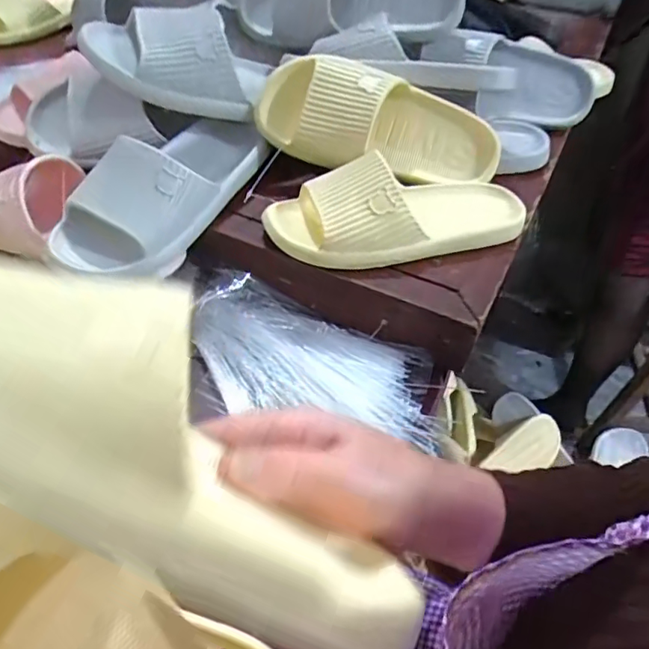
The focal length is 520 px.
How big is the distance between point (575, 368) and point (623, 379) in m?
0.114

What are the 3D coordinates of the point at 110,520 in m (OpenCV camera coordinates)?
(-0.059, 0.054, 0.145)

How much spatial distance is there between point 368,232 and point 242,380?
0.173 meters

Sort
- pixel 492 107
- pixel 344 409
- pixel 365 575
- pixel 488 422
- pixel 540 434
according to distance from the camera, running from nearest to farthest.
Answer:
pixel 365 575 → pixel 344 409 → pixel 492 107 → pixel 540 434 → pixel 488 422

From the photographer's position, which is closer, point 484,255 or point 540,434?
point 484,255

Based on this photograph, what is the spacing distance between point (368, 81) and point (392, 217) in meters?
0.145

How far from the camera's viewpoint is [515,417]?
4.185ft

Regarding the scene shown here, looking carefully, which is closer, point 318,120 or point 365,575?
point 365,575

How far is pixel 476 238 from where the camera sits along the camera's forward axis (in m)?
0.497

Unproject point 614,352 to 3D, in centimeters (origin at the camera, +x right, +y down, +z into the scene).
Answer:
(73.9, 7.2, 133.8)

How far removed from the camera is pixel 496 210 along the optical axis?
0.541 metres

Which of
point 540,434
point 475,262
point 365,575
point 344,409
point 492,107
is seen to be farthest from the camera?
point 540,434

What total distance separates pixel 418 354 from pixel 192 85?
0.341 meters

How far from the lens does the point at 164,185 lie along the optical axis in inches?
18.26

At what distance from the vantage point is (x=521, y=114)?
0.650 meters

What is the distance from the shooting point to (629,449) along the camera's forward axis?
1.179 meters

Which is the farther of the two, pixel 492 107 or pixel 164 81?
pixel 492 107

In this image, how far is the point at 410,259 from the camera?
18.93 inches

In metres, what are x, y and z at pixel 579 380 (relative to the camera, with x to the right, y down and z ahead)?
(0.673, 0.149, 1.386)

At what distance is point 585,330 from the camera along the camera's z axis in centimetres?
136.9

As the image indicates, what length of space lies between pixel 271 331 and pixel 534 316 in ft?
4.345

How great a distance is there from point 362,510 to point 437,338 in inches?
10.01

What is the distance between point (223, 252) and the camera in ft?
1.720
